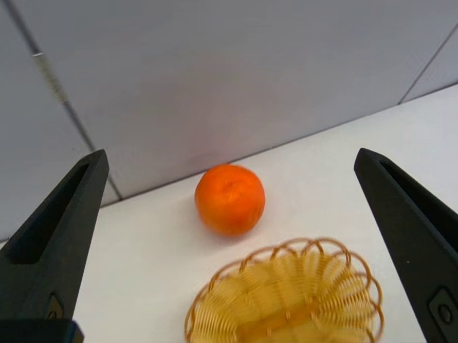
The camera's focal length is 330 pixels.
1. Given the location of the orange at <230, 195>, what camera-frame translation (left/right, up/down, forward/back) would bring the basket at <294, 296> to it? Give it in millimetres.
65mm to the left, then 102mm up, then 1mm forward
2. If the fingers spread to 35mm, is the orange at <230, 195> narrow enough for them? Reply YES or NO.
NO
